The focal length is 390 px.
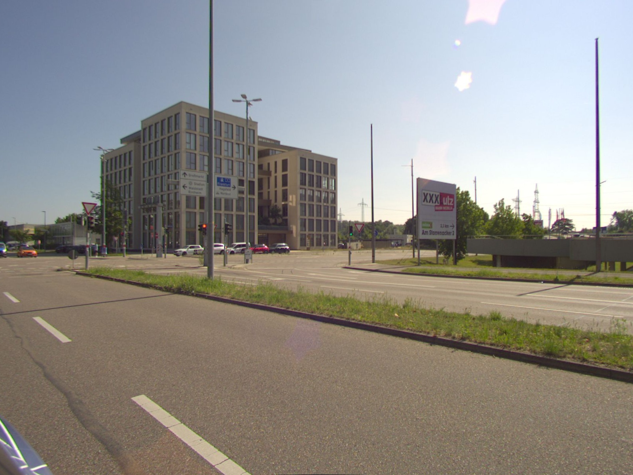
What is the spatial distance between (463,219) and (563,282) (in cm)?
2682

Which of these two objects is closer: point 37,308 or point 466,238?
point 37,308

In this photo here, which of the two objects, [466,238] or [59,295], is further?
[466,238]

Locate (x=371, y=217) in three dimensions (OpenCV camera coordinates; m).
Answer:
(4.64, -1.67, 33.02)

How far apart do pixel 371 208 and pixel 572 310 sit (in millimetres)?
24498

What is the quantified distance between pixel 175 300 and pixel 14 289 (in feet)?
26.9

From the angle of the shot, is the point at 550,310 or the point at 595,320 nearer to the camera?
the point at 595,320

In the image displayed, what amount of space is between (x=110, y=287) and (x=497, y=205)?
50.4 m

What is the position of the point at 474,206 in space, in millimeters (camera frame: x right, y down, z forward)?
(16896, -3169, 41962)

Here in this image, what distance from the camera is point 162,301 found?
10.4 metres

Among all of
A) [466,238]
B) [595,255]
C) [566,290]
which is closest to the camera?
[566,290]

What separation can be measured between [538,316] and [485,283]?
9771 mm

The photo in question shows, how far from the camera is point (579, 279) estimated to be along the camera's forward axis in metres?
16.4

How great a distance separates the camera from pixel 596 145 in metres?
19.4

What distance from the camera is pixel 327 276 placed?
849 inches

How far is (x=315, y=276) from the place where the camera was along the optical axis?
70.3ft

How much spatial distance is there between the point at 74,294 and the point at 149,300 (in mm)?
3342

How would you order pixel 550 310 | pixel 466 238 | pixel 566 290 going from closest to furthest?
pixel 550 310, pixel 566 290, pixel 466 238

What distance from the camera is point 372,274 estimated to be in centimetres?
2369

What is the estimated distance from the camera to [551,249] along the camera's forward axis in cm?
2904

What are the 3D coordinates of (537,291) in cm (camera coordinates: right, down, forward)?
(748, 177, 1328)

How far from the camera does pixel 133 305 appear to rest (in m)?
9.83

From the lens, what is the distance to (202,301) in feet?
33.2
